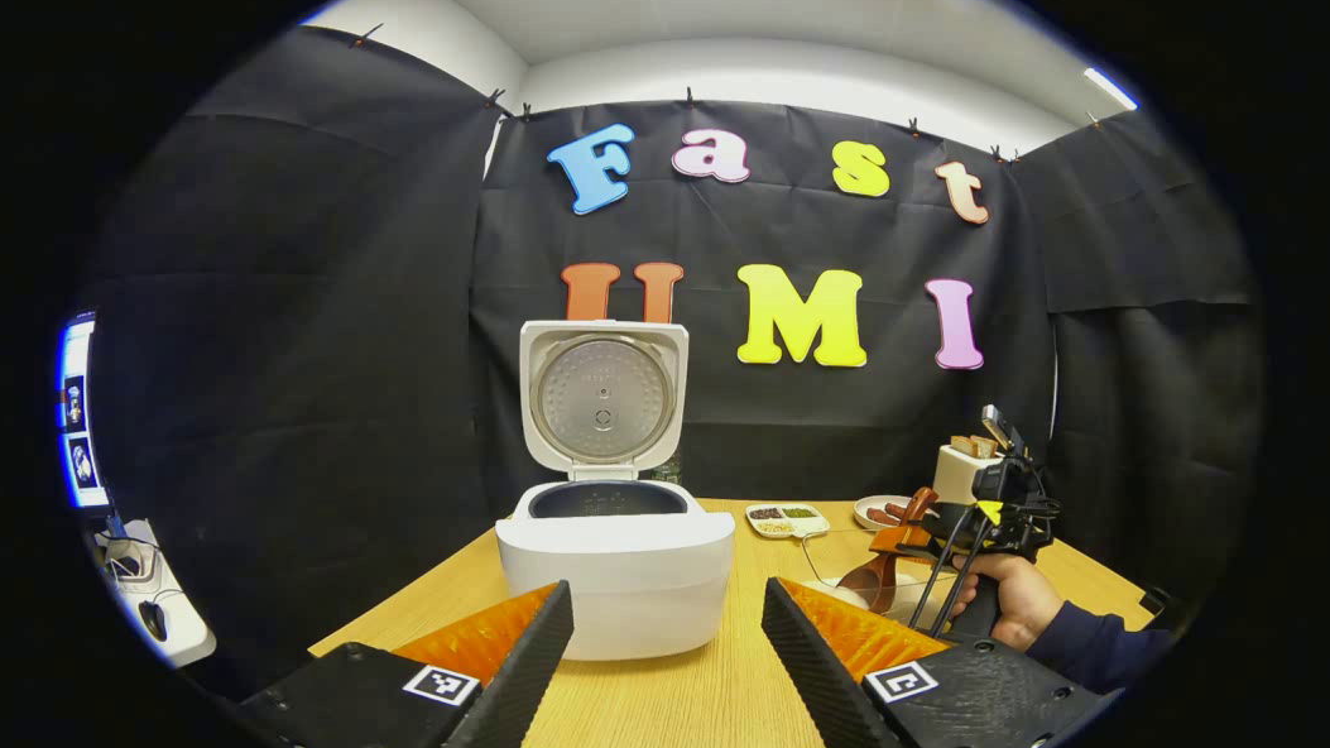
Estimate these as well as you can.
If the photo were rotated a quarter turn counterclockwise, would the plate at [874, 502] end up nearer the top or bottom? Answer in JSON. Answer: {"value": "top"}
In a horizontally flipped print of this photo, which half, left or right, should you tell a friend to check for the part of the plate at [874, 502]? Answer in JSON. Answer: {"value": "left"}
